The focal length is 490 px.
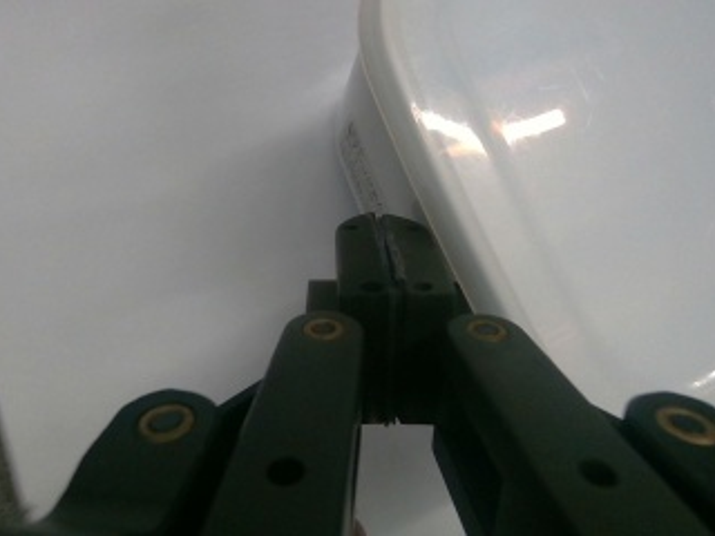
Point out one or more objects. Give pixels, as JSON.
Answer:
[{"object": "white container", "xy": [595, 168]}]

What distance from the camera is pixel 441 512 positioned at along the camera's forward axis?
0.447ft

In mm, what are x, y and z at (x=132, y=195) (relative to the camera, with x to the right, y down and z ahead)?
(-61, -20, 130)

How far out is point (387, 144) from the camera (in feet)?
0.332

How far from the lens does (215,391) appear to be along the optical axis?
13.0 cm

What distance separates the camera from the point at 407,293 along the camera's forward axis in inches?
3.32

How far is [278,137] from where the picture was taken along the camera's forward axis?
14.0cm

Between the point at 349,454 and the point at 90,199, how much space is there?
109mm

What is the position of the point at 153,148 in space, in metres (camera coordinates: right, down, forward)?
(-0.057, -0.033, 0.133)

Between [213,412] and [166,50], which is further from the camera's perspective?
[166,50]

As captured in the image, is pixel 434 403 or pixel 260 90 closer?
pixel 434 403

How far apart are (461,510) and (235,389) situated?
7.4cm

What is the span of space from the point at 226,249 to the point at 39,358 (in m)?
0.055

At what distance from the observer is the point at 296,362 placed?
7.1 cm

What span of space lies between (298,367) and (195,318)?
0.228 ft

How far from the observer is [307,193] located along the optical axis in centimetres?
14.0

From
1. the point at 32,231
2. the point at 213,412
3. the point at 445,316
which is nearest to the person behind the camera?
the point at 213,412

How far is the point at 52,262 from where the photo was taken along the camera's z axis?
124 millimetres
